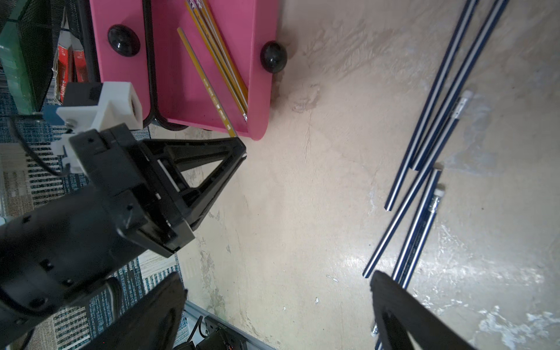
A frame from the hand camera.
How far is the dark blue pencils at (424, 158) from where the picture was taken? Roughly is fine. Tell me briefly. Roughly 18 centimeters.
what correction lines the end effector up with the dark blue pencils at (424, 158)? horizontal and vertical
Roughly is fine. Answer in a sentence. The move is 13 centimeters right and 2 centimeters up.
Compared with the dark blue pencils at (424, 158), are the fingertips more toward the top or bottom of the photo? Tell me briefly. The fingertips are nearer the bottom of the photo than the dark blue pencils at (424, 158).
